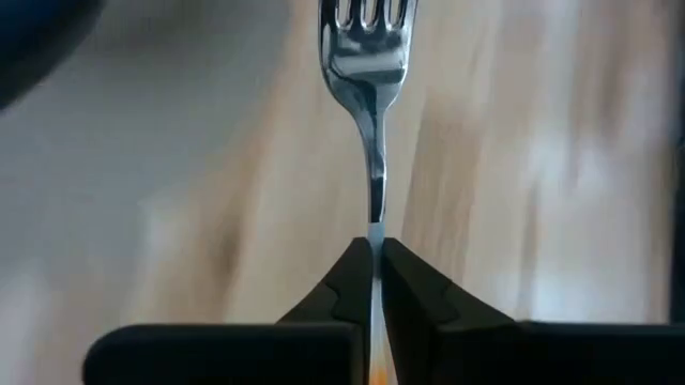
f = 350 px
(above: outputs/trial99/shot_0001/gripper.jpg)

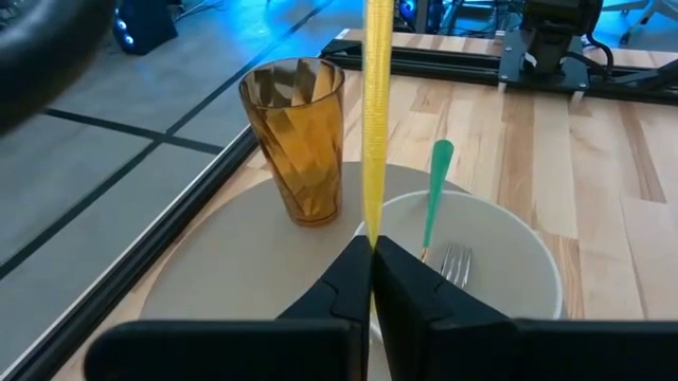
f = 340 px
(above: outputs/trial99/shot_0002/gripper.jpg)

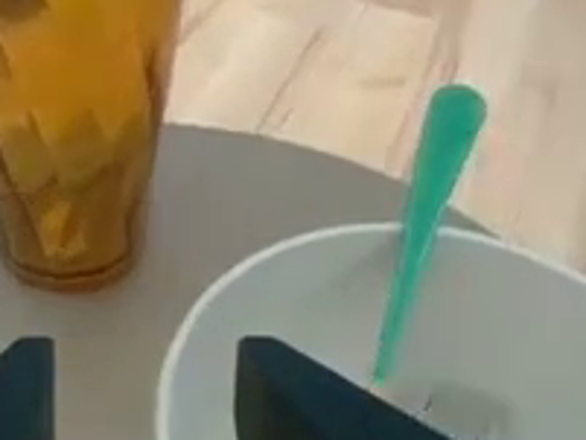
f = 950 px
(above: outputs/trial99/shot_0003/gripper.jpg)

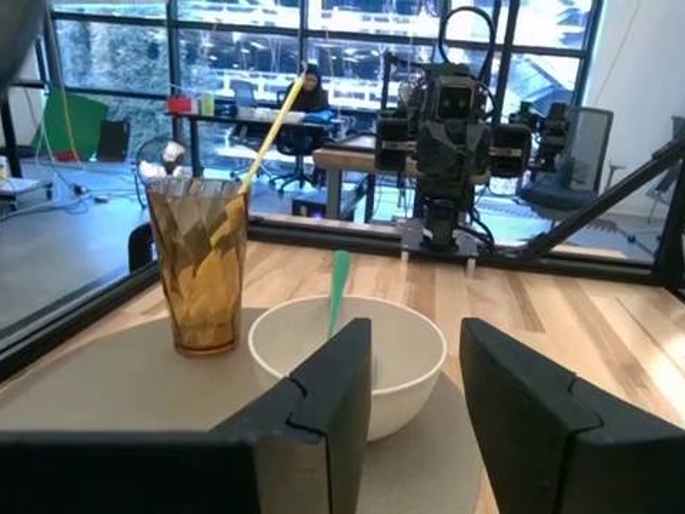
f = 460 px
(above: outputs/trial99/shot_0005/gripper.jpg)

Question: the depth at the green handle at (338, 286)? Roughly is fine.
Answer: 0.43 m

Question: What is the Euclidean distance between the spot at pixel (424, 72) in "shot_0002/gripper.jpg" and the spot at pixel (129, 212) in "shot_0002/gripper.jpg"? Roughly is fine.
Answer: 1.54 m

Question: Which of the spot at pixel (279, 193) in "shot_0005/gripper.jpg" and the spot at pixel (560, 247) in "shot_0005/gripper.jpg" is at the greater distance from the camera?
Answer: the spot at pixel (279, 193) in "shot_0005/gripper.jpg"

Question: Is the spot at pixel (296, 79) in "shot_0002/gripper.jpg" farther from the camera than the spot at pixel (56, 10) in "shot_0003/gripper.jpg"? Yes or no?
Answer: yes

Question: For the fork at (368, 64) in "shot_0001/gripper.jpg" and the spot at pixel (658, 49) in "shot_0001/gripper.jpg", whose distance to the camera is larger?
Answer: the spot at pixel (658, 49) in "shot_0001/gripper.jpg"

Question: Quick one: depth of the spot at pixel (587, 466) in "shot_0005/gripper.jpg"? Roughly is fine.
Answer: 0.05 m

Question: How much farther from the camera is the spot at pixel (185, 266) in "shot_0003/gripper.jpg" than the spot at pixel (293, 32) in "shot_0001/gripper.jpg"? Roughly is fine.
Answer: 0.18 m

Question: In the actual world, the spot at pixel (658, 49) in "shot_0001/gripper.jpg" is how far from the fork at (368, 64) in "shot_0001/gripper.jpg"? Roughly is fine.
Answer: 0.38 m

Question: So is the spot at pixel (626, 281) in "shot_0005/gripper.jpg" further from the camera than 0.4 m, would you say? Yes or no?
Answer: yes

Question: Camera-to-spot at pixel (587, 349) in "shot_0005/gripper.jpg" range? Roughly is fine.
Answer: 0.50 m

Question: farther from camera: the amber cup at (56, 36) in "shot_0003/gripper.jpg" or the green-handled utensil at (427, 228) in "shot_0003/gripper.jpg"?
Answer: the green-handled utensil

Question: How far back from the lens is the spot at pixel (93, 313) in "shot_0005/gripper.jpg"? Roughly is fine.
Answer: 0.51 m

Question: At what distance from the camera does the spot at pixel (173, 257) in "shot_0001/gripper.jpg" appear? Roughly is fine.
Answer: 0.18 m

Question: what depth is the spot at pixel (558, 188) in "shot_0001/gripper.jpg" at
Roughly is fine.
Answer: 0.26 m

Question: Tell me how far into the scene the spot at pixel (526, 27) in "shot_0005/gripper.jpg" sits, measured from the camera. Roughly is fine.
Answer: 3.96 m

